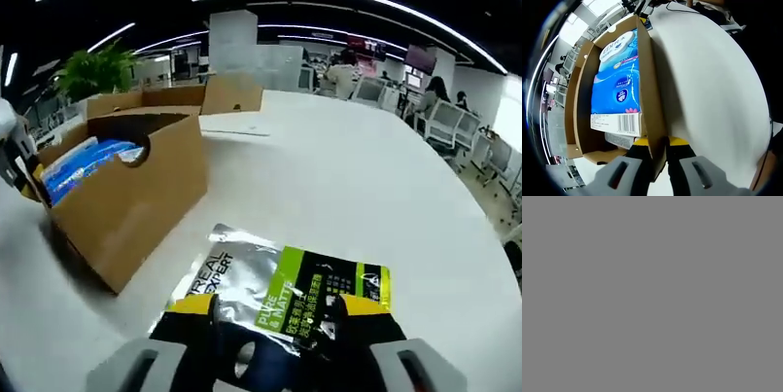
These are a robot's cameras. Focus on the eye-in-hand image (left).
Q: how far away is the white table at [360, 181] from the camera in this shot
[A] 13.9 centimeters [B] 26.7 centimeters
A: B
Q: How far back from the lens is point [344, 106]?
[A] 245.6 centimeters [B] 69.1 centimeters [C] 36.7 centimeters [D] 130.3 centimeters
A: B
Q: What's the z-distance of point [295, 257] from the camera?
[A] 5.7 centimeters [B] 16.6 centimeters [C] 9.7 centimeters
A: B
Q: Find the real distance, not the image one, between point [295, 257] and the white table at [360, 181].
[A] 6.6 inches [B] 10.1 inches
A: A
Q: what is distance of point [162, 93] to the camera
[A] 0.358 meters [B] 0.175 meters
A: A
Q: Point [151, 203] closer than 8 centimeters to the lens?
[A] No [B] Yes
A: A
